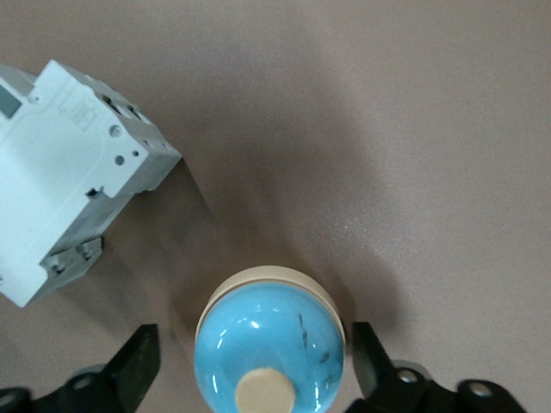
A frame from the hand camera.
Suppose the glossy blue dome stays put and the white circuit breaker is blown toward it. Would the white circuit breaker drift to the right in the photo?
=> yes
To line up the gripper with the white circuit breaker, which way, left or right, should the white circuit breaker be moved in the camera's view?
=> right
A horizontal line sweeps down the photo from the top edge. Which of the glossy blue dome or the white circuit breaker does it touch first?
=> the white circuit breaker
